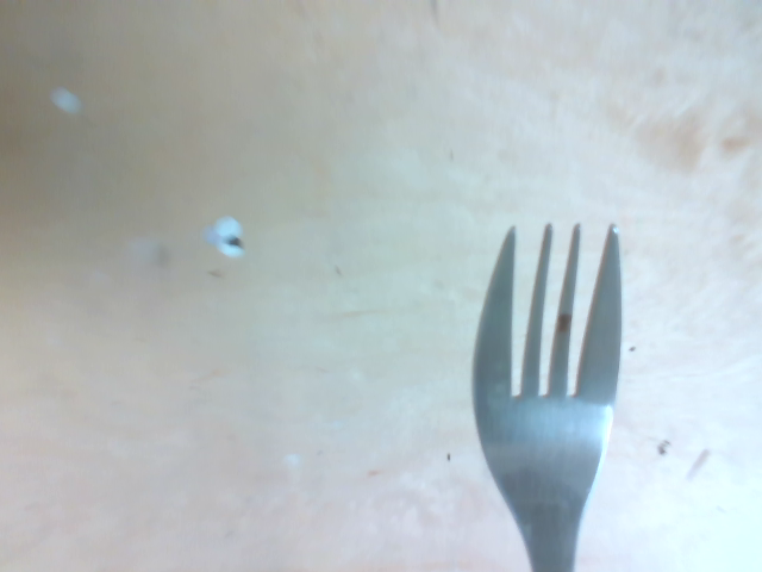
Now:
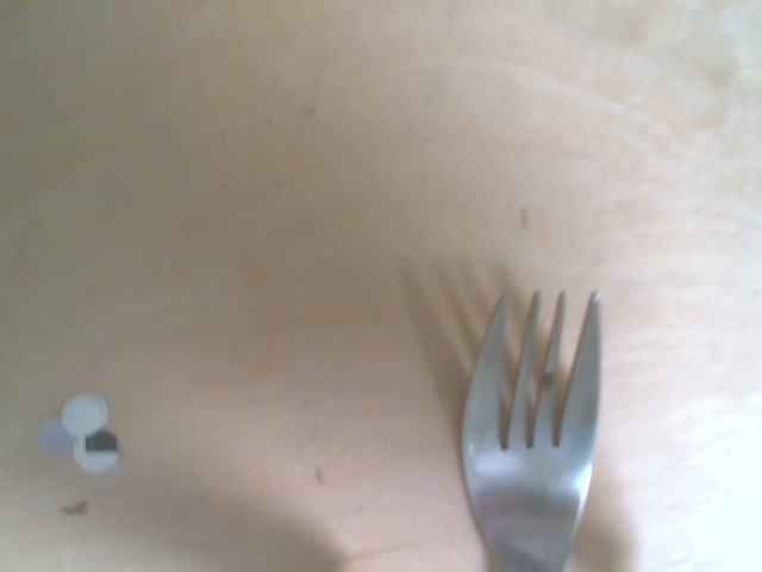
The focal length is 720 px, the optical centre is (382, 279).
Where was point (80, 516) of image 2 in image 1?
[219, 278]
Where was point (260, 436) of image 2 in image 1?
[310, 247]
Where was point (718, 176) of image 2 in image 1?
[553, 137]
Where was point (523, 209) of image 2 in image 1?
[453, 145]
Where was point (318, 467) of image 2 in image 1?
[337, 266]
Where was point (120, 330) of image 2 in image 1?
[248, 186]
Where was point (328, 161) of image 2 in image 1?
[357, 112]
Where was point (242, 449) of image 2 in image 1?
[300, 252]
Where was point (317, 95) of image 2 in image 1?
[355, 80]
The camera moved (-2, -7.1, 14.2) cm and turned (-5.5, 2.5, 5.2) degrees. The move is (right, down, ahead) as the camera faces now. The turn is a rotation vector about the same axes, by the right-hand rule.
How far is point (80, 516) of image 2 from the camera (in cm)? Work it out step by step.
Match in image 1: (219, 278)
Lens distortion: small
Corrected for the turn = (219, 278) rotated by (5.5, -2.5, -5.2) degrees = (182, 225)
Shift in y = 225 - 516 = -291 px
Pixels from centre = 225 - 279 = -54 px
Depth = (focal length * move down - pixels from centre * move ahead) / shift = (720 * (-7.1) - (-54) * 14.2) / (-291) = (-5112 - (-766.8)) / (-291) = -4345.2 / (-291) = 14.9 cm
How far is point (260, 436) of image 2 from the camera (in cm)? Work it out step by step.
Match in image 1: (310, 247)
Lens distortion: small
Corrected for the turn = (310, 247) rotated by (5.5, -2.5, -5.2) degrees = (272, 185)
Shift in y = 185 - 436 = -251 px
Pixels from centre = 185 - 279 = -94 px
Depth = (focal length * move down - pixels from centre * move ahead) / shift = (720 * (-7.1) - (-94) * 14.2) / (-251) = (-5112 - (-1334.8)) / (-251) = -3777.2 / (-251) = 15.0 cm
